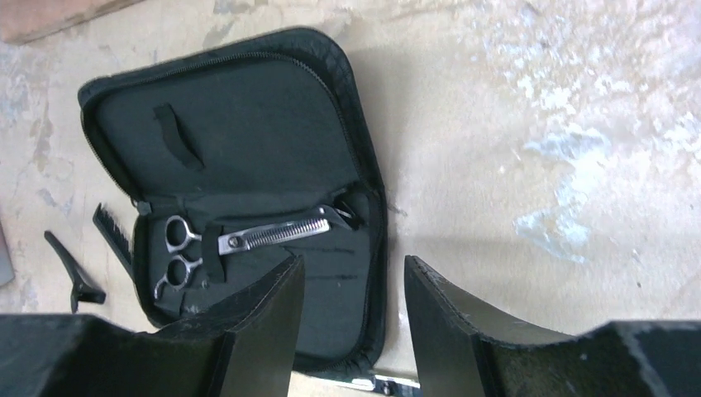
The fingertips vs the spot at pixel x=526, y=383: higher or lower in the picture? higher
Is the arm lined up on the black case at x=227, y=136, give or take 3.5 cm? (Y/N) N
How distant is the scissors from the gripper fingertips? 11.6 cm
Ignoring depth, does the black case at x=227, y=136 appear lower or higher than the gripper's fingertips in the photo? higher
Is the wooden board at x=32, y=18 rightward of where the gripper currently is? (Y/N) N
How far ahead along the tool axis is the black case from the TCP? 9.2 cm
